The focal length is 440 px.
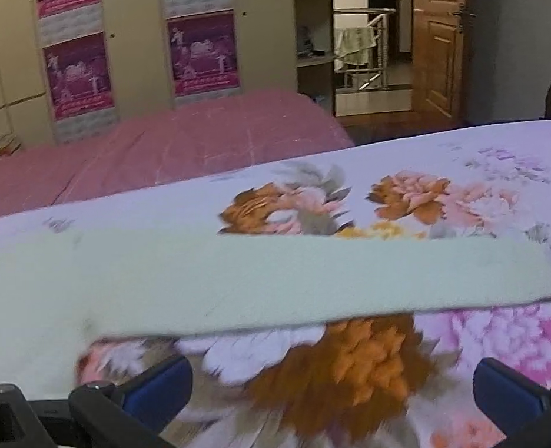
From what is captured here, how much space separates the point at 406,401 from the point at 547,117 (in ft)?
8.218

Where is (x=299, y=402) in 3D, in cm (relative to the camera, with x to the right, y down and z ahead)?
(1.3, 10.8, 25.3)

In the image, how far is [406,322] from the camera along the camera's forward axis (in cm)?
29.8

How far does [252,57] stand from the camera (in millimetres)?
2561

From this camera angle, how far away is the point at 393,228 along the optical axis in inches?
15.99

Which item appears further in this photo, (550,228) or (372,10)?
(372,10)

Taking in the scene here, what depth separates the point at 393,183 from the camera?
48.6cm

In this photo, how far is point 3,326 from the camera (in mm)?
333

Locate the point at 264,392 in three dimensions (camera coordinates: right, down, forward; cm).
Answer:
(-0.9, 10.5, 26.2)

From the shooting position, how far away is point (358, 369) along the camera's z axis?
26.8 cm

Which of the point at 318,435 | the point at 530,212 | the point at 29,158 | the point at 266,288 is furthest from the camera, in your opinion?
the point at 29,158

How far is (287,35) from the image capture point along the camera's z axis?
8.338 ft

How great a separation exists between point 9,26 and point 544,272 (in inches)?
113.29

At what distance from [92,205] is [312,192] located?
0.274 metres

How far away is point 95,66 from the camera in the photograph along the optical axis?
2.373 meters

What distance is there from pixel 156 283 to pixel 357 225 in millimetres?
194

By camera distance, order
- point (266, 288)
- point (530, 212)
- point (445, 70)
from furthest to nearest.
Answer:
1. point (445, 70)
2. point (530, 212)
3. point (266, 288)

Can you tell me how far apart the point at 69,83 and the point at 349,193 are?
2.473m

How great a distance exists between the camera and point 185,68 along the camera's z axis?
2.501 metres

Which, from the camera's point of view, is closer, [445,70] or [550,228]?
[550,228]

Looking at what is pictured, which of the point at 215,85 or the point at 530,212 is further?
the point at 215,85

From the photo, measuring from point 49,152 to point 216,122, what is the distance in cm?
90.5

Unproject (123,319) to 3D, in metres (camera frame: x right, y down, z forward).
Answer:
(-0.123, 0.073, 0.334)
